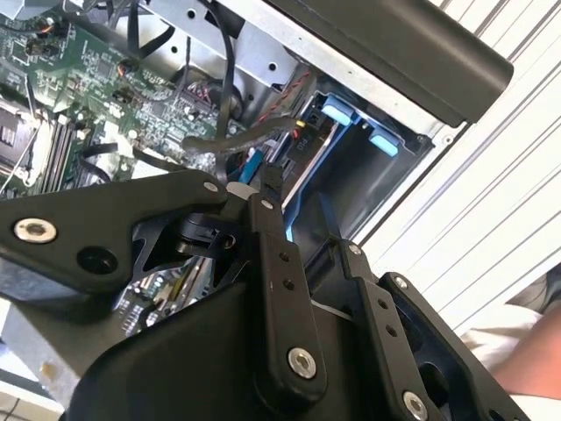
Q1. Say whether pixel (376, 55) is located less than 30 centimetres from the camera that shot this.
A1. yes

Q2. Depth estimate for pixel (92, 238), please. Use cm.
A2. 6.9

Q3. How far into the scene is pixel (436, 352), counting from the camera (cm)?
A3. 9.5

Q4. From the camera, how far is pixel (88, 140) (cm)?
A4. 34.8

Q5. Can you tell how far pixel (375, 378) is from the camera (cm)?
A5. 7.2

